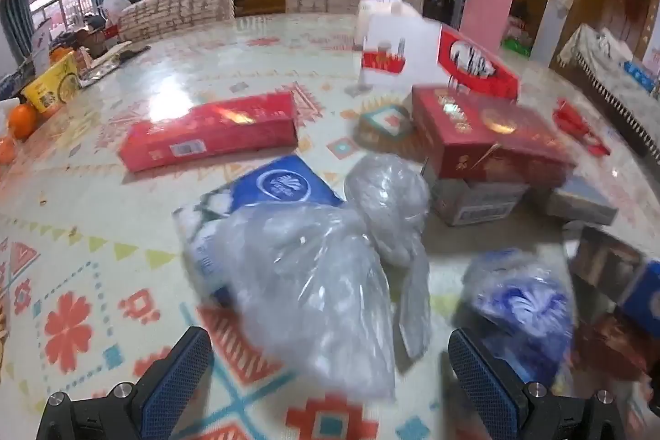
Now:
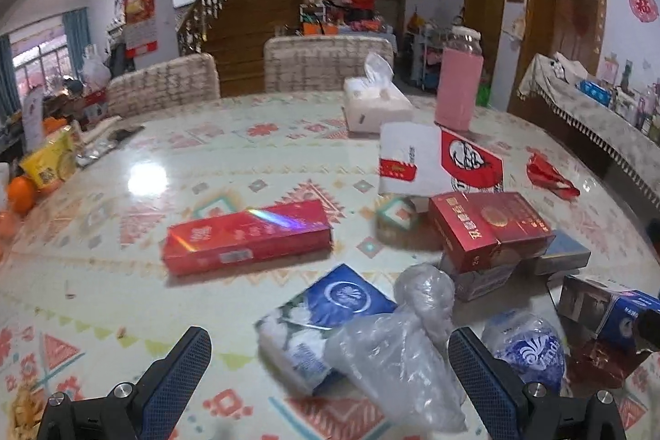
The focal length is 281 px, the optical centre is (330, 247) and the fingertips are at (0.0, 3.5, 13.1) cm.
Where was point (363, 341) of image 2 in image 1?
[271, 234]
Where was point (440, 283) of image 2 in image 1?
[403, 179]
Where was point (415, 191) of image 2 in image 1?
[400, 85]
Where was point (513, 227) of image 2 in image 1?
[520, 137]
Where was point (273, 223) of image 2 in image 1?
[231, 114]
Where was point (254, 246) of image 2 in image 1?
[207, 137]
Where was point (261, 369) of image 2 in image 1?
[180, 269]
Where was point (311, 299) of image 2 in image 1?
[239, 186]
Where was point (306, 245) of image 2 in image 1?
[264, 138]
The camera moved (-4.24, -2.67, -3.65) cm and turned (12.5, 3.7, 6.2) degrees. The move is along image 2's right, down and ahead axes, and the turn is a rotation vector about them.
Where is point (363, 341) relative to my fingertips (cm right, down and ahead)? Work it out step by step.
In image 1: (271, 234)
Lens distortion: small
Without the rotation = (271, 234) rotated by (-12.5, -3.7, -6.2) degrees = (253, 304)
Shift in x = 253 - 363 = -110 px
Pixels from centre = 253 - 330 = -77 px
Depth = (focal length * move right - pixels from centre * move ahead) / shift = (281 * (-4.24) - (-77) * (-3.65)) / (-110) = (-1191.44 - 281.05) / (-110) = -1472.49 / (-110) = 13.4 cm
Right of the camera ≈ 1.6 cm
Down from the camera ≈ 4.7 cm
Offset = (right, down, depth) - fingertips = (1.6, 4.7, 13.4) - (0.0, 3.5, 13.1) = (1.6, 1.2, 0.3) cm
Would the fingertips close on that exact spot? maybe
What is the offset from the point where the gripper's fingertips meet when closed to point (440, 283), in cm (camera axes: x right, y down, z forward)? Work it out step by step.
In image 1: (403, 179)
Lens distortion: too large to triangulate
Estimated depth ≈ 15.3 cm
Right of the camera ≈ 6.3 cm
Down from the camera ≈ 2.1 cm
Offset = (right, down, depth) - fingertips = (6.3, 2.1, 15.3) - (0.0, 3.5, 13.1) = (6.3, -1.4, 2.2) cm
Would the fingertips close on that exact spot? no
